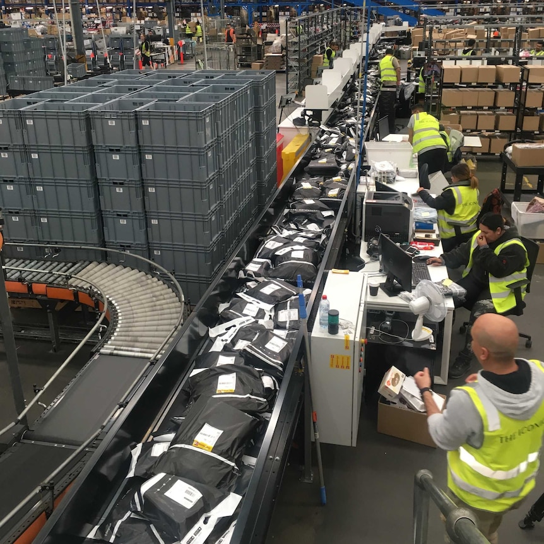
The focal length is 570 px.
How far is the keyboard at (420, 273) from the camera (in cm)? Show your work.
Edge pixels: (413, 261), (413, 287)
Real size: about 22.9 cm
Size in the image = 287 - 261 = 26 px
Depth = focal length * real size / size in the image = 570 * 22.9 / 26 = 502.0 cm
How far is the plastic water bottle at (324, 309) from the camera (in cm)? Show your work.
Edge pixels: (325, 294), (322, 329)
Real size: about 23.0 cm
Size in the image = sqrt((325 - 322)^2 + (329 - 294)^2) = 35 px
Depth = focal length * real size / size in the image = 570 * 23.0 / 35 = 374.6 cm
